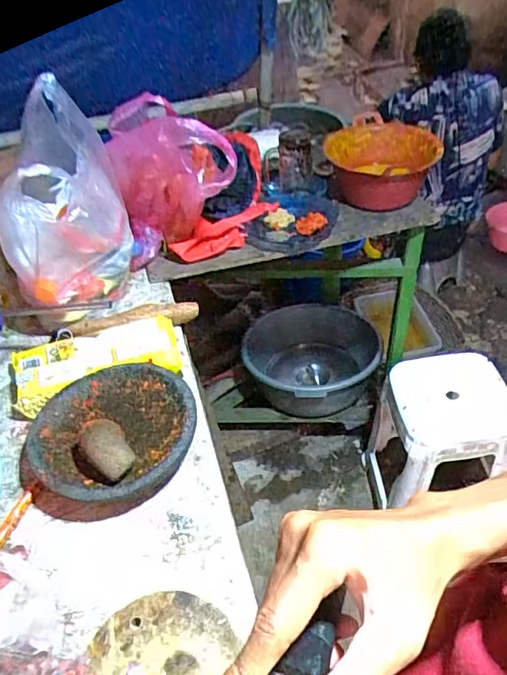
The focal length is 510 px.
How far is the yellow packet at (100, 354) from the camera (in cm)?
76.2
